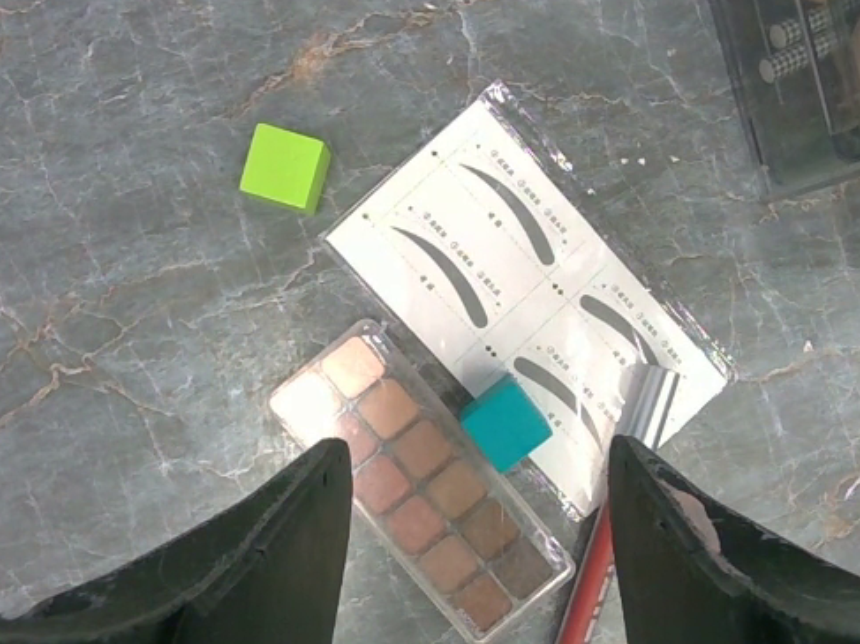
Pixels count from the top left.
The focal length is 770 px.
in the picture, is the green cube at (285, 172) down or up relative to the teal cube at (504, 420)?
Up.
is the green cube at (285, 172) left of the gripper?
Yes.
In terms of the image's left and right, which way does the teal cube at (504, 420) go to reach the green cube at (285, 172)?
Left.
